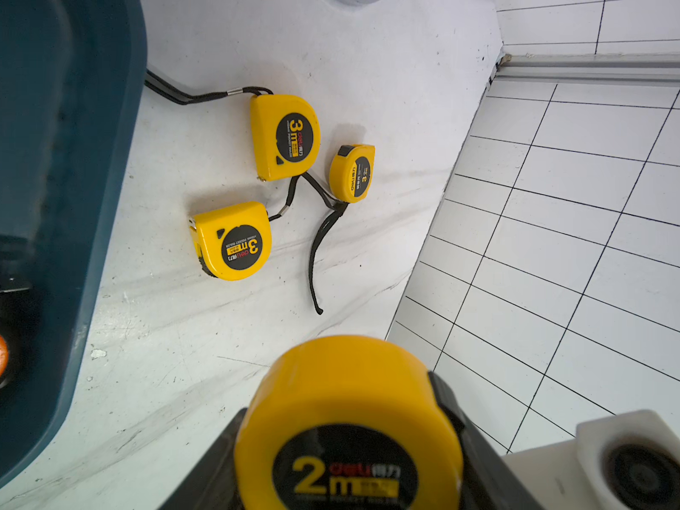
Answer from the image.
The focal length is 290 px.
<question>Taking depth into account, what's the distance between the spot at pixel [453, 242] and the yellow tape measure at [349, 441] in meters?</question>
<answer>0.59</answer>
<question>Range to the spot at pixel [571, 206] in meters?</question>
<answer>0.50</answer>
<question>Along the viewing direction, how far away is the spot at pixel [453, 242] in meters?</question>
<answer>0.60</answer>
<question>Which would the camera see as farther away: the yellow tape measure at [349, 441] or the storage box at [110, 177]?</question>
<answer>storage box</answer>
